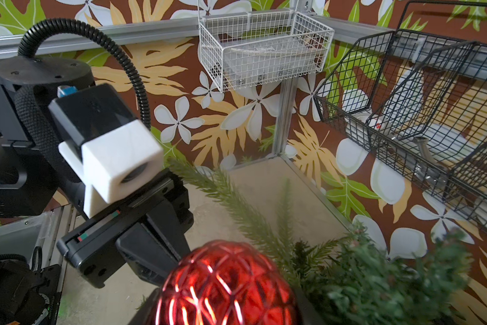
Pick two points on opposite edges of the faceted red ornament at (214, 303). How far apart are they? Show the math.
True size ≈ 4.7 cm
Endpoints: (158, 303), (295, 303)
Apparent size = 295 - 158 = 137 px
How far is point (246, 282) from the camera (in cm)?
6.7
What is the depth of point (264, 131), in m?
0.763
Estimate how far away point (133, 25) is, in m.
0.425
